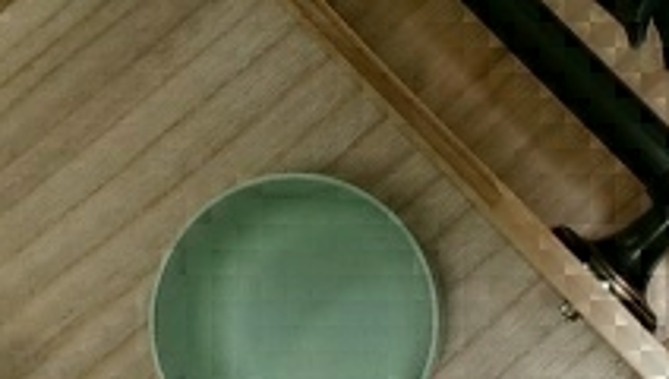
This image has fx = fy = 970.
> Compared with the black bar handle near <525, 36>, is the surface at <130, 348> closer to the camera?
No.
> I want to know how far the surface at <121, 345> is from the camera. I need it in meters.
About 0.45 meters.
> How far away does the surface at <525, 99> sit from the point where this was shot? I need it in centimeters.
About 43 centimeters.
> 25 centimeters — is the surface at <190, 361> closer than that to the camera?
No.
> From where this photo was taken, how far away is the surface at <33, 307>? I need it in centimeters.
About 46 centimeters.
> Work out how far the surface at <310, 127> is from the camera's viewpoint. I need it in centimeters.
About 44 centimeters.
